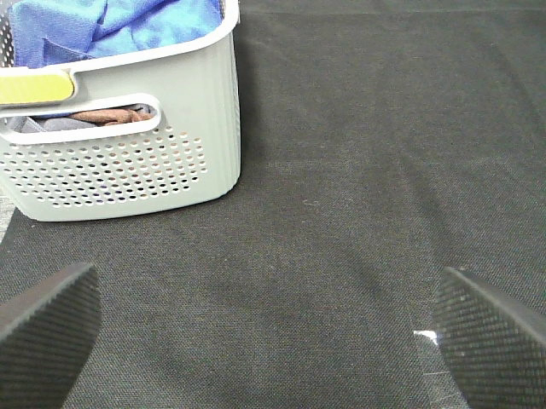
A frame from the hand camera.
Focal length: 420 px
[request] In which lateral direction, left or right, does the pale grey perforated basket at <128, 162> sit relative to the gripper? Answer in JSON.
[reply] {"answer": "left"}
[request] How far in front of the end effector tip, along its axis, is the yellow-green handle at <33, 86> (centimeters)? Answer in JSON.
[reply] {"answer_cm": 19.4}
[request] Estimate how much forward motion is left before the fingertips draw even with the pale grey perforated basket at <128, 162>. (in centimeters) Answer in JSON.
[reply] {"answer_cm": 25.5}
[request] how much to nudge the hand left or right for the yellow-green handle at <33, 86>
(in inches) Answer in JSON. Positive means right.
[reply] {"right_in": -6.2}
